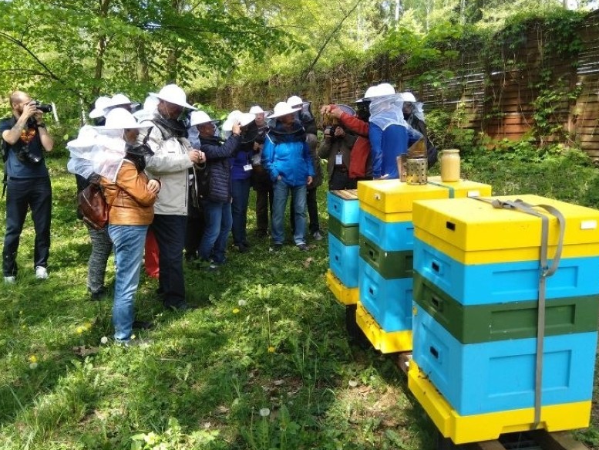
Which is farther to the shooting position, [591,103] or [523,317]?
[591,103]

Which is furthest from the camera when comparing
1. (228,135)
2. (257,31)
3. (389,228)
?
(257,31)

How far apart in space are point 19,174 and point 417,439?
5.19 m

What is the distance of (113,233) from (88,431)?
1562mm

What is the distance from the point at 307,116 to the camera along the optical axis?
22.7 feet

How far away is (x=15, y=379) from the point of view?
12.5ft

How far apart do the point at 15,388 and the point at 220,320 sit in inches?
69.6

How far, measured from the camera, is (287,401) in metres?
3.40

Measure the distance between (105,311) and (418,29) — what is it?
2824cm

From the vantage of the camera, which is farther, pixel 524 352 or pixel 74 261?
pixel 74 261

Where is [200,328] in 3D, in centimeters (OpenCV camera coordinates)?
(-94, 98, 453)

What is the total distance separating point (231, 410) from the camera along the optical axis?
10.9 ft

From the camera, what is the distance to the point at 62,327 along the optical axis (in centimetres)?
466

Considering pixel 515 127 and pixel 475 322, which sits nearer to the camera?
pixel 475 322

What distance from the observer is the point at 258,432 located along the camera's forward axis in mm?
2982

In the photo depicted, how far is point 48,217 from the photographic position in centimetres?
593

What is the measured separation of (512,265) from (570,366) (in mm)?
608

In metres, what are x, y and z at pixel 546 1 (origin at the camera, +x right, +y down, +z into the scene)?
(16.02, -14.47, 30.64)

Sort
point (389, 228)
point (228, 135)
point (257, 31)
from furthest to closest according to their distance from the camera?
point (257, 31) > point (228, 135) > point (389, 228)

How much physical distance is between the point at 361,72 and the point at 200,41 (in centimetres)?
744

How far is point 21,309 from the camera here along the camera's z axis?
16.7ft

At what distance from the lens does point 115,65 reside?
8.07 metres

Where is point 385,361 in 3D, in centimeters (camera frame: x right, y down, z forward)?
(68, 107, 376)
